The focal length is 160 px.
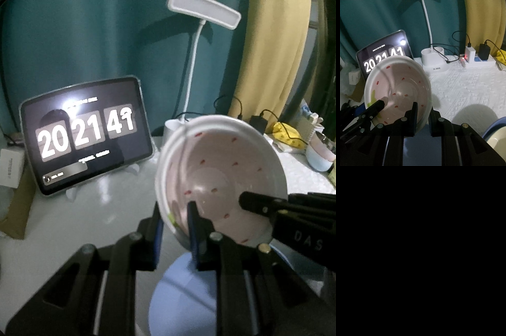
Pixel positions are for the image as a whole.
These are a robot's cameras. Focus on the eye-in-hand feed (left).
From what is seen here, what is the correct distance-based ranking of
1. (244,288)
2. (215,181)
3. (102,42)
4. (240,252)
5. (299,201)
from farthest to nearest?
1. (102,42)
2. (215,181)
3. (299,201)
4. (240,252)
5. (244,288)

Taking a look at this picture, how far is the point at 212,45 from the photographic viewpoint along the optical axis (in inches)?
10.84

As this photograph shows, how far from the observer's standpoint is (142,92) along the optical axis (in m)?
0.32

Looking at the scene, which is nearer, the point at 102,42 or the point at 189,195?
the point at 189,195

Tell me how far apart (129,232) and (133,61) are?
1.060 ft

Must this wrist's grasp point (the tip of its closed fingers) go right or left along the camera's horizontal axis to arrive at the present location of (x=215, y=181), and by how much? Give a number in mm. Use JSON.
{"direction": "right", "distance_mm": 46}

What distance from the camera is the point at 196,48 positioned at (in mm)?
238

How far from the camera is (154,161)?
343 millimetres

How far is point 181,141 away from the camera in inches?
5.23

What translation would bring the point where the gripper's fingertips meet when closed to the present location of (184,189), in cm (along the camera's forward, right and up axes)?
(2.4, 1.1, 1.4)

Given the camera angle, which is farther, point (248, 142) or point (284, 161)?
point (284, 161)

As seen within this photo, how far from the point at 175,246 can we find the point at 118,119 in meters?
0.24

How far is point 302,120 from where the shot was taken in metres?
0.44

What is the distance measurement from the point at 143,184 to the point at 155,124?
15.8 centimetres

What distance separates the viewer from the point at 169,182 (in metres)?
0.13

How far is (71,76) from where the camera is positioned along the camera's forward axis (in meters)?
0.24

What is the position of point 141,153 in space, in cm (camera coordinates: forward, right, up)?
(32.1, -5.3, 3.1)

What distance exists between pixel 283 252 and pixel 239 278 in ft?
0.80

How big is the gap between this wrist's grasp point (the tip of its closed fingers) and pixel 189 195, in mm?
32

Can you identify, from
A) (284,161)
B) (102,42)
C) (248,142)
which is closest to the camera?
(248,142)

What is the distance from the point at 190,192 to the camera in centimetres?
15.8

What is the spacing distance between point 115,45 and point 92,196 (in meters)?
0.30

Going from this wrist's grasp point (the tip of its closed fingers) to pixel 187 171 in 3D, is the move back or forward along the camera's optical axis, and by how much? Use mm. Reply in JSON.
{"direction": "forward", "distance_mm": 27}

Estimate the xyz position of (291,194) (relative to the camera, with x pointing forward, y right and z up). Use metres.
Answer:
(0.118, 0.119, -0.026)

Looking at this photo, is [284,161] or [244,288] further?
[284,161]

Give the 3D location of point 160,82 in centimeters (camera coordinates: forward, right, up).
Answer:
(30.6, -1.8, 18.3)

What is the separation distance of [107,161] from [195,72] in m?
0.27
